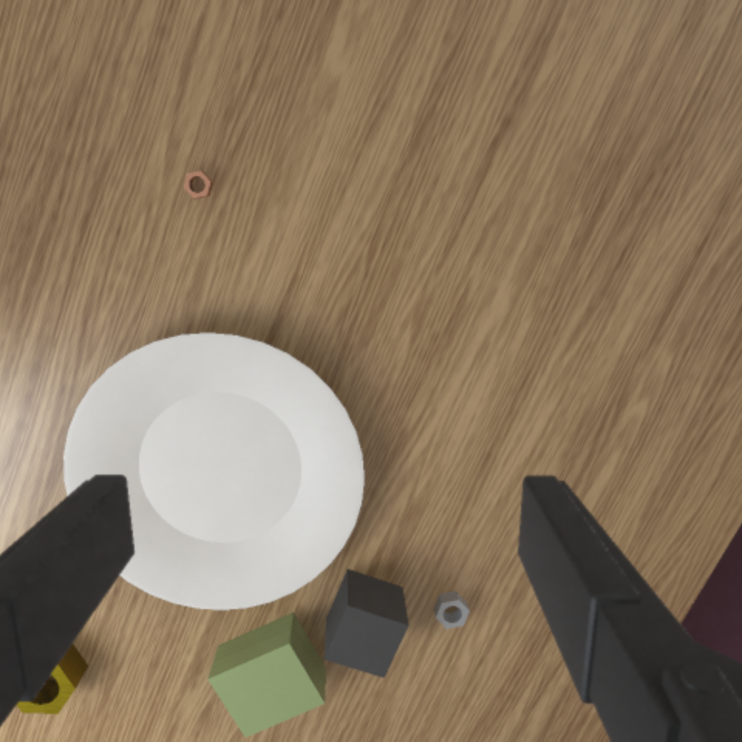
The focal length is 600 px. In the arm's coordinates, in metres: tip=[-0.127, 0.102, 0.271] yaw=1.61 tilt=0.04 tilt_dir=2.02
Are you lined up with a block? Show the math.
Block: pixel (365, 623)
Where the gripper would land: (338, 337)
Error right in the picture ≈ 0.015 m
Error up in the picture ≈ -0.162 m
Picture right, in the arm's axes = (cos(yaw), sin(yaw)) = (cos(1.61), sin(1.61)) = (-0.039, 0.999)
Picture up, in the arm's axes = (-sin(yaw), cos(yaw)) = (-0.999, -0.039)
Move = error right × picture right + error up × picture up = 0.015 × (-0.039, 0.999) + (-0.162) × (-0.999, -0.039) = (0.161, 0.021) m
Goal = tip + move = (-0.127, 0.102) + (0.161, 0.021) = (0.034, 0.123) m
Length of the move = √(0.161² + 0.021²) = 0.162 m
Lined up (within 0.02 m)? 0.162 ≥ 0.02, so no
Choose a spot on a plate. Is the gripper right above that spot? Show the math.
Plate: pixel (221, 467)
Where the gripper would land: (338, 337)
Error right in the picture ≈ -0.071 m
Error up in the picture ≈ -0.078 m
Picture right, in the arm's axes = (cos(yaw), sin(yaw)) = (cos(1.61), sin(1.61)) = (-0.039, 0.999)
Picture up, in the arm's axes = (-sin(yaw), cos(yaw)) = (-0.999, -0.039)
Move = error right × picture right + error up × picture up = -0.071 × (-0.039, 0.999) + (-0.078) × (-0.999, -0.039) = (0.081, -0.068) m
Goal = tip + move = (-0.127, 0.102) + (0.081, -0.068) = (-0.046, 0.034) m
Length of the move = √(0.081² + (-0.068)²) = 0.106 m
Lined up (within 0.02 m)? 0.106 ≥ 0.02, so no
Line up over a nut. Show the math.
Nut: pixel (190, 180)
Where the gripper would land: (338, 337)
Error right in the picture ≈ -0.078 m
Error up in the picture ≈ 0.087 m
Picture right, in the arm's axes = (cos(yaw), sin(yaw)) = (cos(1.61), sin(1.61)) = (-0.039, 0.999)
Picture up, in the arm's axes = (-sin(yaw), cos(yaw)) = (-0.999, -0.039)
Move = error right × picture right + error up × picture up = -0.078 × (-0.039, 0.999) + 0.087 × (-0.999, -0.039) = (-0.084, -0.081) m
Goal = tip + move = (-0.127, 0.102) + (-0.084, -0.081) = (-0.211, 0.021) m
Length of the move = √((-0.084)² + (-0.081)²) = 0.117 m
Lined up before moving (within 0.02 m)? 0.117 ≥ 0.02, so no
